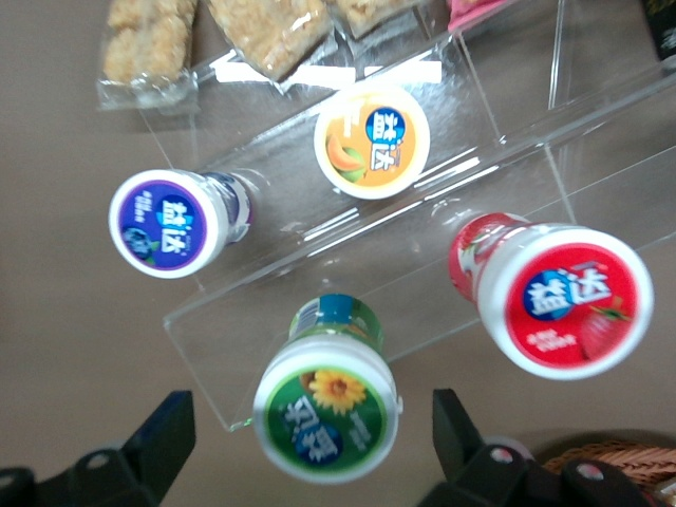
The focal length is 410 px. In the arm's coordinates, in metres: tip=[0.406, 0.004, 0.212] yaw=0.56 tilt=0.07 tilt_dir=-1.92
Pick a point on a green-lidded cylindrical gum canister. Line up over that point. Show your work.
Green-lidded cylindrical gum canister: pixel (329, 408)
Going straight down, the gripper lands at: (317, 393)
Error right in the picture ≈ 0.005 m
Error up in the picture ≈ -0.002 m
Picture right, in the arm's axes = (cos(yaw), sin(yaw)) = (cos(0.56), sin(0.56)) = (0.847, 0.531)
Picture up, in the arm's axes = (-sin(yaw), cos(yaw)) = (-0.531, 0.847)
Move = error right * picture right + error up * picture up = 0.005 * (0.847, 0.531) + (-0.002) * (-0.531, 0.847) = (0.005, 0.001) m
Target = tip + move = (0.406, 0.004) + (0.005, 0.001) = (0.411, 0.005) m
Distance to move = sqrt(0.005^2 + 0.001^2) = 0.005 m
Lined up already (within 0.02 m)? 0.005 < 0.02, so yes
